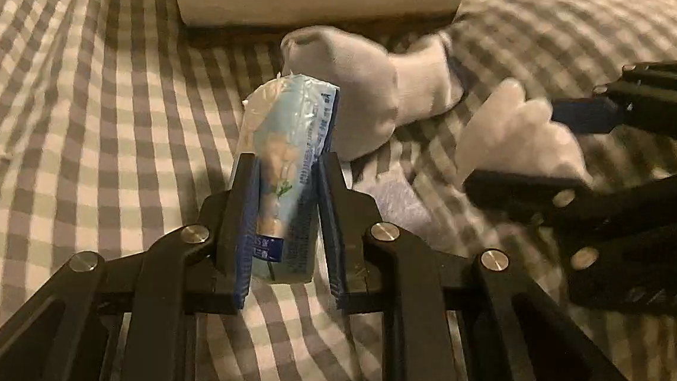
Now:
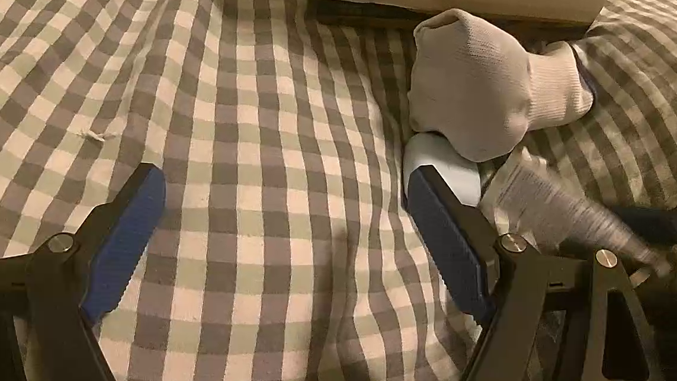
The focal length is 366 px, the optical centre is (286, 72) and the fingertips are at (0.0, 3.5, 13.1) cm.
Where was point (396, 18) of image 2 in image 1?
[262, 33]
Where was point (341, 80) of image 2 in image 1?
[209, 97]
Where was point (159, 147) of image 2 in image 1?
[56, 162]
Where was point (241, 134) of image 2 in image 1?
[120, 147]
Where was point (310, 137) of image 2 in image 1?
[179, 145]
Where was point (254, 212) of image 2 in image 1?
[133, 208]
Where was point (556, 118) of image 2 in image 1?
[424, 113]
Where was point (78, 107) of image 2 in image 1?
out of view
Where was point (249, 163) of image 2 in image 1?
[127, 170]
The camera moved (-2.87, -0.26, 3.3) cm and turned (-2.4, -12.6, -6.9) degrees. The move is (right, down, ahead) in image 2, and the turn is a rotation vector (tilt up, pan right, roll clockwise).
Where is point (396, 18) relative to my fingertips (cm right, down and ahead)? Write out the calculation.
In image 1: (262, 33)
Lens distortion: too large to triangulate
Depth ≈ 22.2 cm
Right of the camera ≈ 7.0 cm
Down from the camera ≈ -3.5 cm
From the fingertips = (right, down, depth) - fingertips = (7.0, -3.5, 22.2) - (0.0, 3.5, 13.1) = (7.0, -7.0, 9.1) cm
Between the fingers? no
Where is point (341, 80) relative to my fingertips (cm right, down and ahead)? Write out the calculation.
In image 1: (209, 97)
Lens distortion: small
Without the rotation = (209, 97) rotated by (2.4, 12.6, 6.9) degrees = (289, 77)
Disparity in x = 289 - 341 = -52 px
Pixels from centre = 289 - 286 = 3 px
Depth = (focal length × move right - pixels from centre × move ahead) / disparity = (366 × (-2.87) - 3 × 3.3) / (-52) = (-1050.42 - 9.9) / (-52) = -1060.32 / (-52) = 20.4 cm
Right of the camera = (x - centre x) × depth / focal length = (341 - 286) × 20.4 / 366 = 3.1 cm
Down from the camera = (y - centre y) × depth / focal length = (80 - 72) × 20.4 / 366 = 0.4 cm
From the fingertips = (right, down, depth) - fingertips = (3.1, 0.4, 20.4) - (0.0, 3.5, 13.1) = (3.1, -3.1, 7.3) cm
Between the fingers? no
